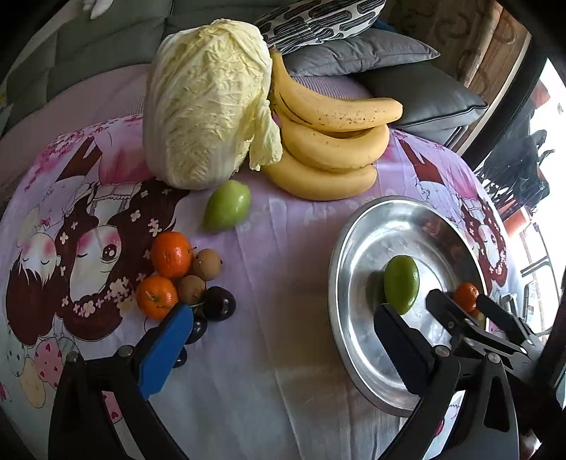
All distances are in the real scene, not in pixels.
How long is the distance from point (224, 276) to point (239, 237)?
4.1 centimetres

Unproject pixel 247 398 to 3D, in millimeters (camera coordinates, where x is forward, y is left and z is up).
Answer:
(138, 27, -122)

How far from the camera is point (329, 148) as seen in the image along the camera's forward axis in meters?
0.198

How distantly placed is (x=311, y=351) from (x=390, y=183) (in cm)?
25.0

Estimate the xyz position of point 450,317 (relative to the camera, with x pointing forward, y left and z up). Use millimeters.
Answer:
(109, -116, -51)

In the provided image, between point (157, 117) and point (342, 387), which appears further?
point (342, 387)

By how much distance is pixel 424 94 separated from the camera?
329mm

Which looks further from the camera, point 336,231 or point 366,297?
point 336,231

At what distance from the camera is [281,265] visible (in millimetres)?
196

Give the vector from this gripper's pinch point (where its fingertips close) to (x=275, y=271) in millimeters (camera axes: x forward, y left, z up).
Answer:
(62, 5, 9)

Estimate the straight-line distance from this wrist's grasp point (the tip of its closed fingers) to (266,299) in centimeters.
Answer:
5.2

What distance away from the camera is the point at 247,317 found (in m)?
0.171

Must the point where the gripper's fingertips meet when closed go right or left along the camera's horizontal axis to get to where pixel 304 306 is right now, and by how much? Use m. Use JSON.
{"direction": "right", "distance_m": 0.020}

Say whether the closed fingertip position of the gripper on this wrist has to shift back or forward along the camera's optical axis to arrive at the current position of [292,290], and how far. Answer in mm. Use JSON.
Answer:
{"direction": "forward", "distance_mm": 57}

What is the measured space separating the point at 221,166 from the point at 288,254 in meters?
0.102

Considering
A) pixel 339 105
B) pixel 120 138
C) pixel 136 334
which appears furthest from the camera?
pixel 120 138

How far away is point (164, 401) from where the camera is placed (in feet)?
0.406

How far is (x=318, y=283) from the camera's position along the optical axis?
0.635ft

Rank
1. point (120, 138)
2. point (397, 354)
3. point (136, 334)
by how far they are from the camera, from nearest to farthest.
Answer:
point (397, 354)
point (136, 334)
point (120, 138)

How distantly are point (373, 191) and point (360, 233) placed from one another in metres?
0.095

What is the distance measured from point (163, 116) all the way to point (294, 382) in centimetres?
22.8

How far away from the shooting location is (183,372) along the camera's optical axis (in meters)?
0.140

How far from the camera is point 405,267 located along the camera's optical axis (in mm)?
179

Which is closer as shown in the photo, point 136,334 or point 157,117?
point 157,117

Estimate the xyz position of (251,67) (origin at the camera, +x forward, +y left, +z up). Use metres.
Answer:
(0.110, 0.021, 0.119)

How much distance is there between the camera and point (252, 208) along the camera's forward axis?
0.218 meters

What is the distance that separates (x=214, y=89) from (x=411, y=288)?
0.727 feet
